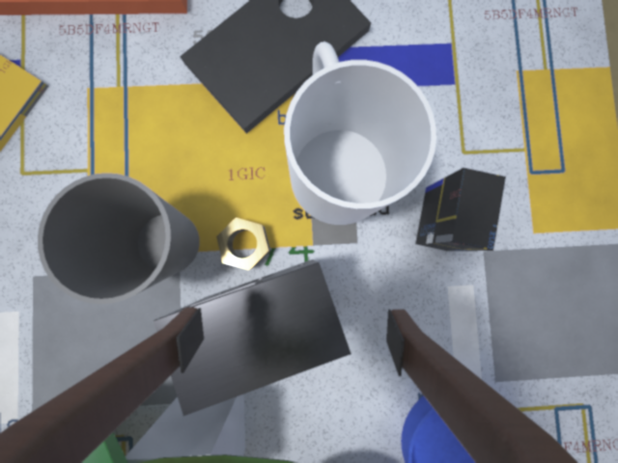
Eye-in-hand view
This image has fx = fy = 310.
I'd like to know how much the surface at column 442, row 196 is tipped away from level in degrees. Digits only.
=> 90
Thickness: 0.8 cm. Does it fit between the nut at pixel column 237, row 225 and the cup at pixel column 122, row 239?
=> Yes.
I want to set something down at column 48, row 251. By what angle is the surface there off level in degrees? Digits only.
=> 81
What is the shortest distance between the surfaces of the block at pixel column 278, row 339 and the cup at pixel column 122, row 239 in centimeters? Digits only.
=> 1.9
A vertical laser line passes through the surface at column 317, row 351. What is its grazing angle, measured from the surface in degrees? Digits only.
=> 90
